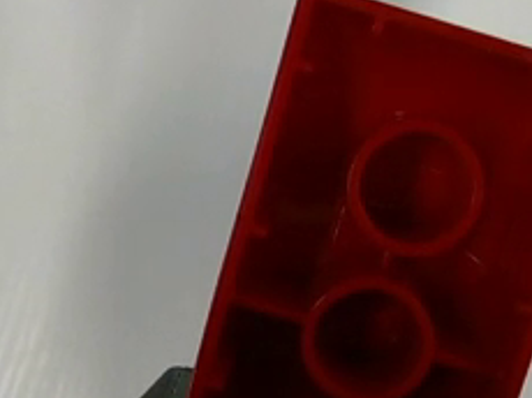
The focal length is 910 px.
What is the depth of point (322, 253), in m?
0.090
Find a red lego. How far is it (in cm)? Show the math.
Pixel: (380, 327)
Endpoints: (218, 284), (526, 376)
Size in the image = sqrt((526 - 218)^2 + (376 - 284)^2) = 321 px
True size ≈ 3.2 cm
Depth = focal length * true size / size in the image = 910 * 3.2 / 321 = 9.1 cm
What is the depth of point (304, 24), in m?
0.085
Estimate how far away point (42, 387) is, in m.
0.285
